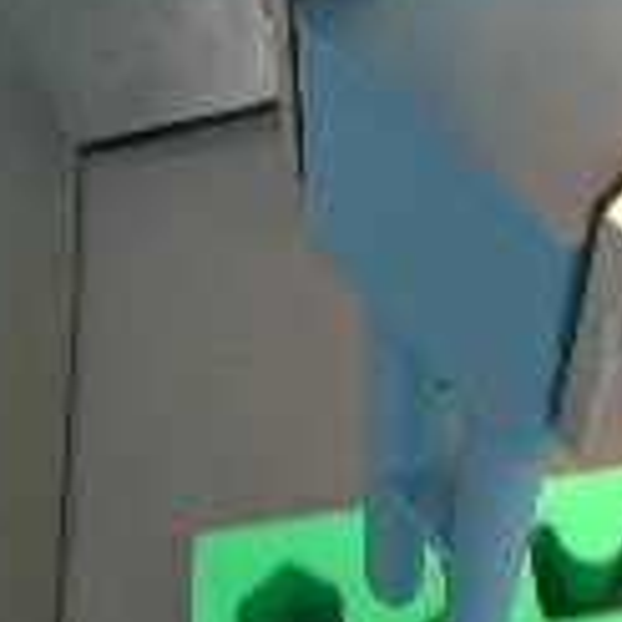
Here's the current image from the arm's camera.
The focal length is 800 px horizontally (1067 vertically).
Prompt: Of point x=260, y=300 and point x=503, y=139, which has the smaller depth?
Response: Point x=503, y=139, by the look of it.

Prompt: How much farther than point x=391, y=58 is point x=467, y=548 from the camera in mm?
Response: The gap is 48 millimeters.

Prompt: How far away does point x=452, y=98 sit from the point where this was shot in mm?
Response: Its depth is about 127 millimeters.

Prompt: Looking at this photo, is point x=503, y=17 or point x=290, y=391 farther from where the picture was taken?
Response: Point x=290, y=391 is deeper.

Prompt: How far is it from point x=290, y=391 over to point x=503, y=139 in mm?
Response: Around 363 millimeters, point to point.

